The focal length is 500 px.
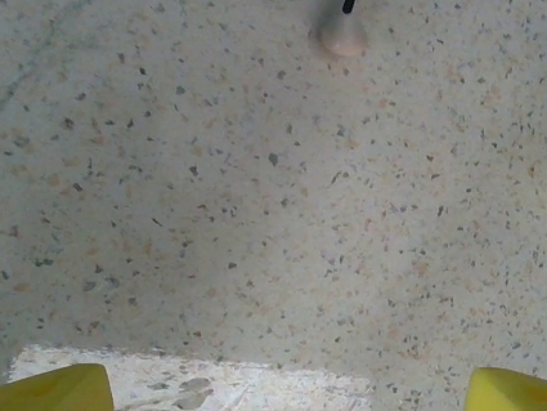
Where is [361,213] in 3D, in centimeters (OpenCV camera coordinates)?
(3.3, 0.3, 18.9)

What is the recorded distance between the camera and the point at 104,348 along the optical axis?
0.550 ft

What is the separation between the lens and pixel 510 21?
196 millimetres

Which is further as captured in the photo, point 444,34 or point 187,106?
point 444,34

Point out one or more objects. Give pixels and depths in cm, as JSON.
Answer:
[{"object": "pale pink earbud", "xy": [341, 17], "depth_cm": 16.4}]

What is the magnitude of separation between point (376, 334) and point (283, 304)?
0.042 meters

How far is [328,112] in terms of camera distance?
17.9 cm

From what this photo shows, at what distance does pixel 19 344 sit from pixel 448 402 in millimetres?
171

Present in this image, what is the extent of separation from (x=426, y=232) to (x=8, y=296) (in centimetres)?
15.1

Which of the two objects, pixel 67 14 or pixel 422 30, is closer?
pixel 67 14

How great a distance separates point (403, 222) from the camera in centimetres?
19.5

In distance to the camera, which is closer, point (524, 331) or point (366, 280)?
point (366, 280)

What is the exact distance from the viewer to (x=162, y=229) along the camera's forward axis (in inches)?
6.59

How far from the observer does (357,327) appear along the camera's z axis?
0.196m

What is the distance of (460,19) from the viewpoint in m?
0.190

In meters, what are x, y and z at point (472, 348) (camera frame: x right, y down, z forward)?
(0.086, 0.062, 0.215)

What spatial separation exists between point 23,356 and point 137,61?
0.330 ft

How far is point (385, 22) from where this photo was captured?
0.592ft
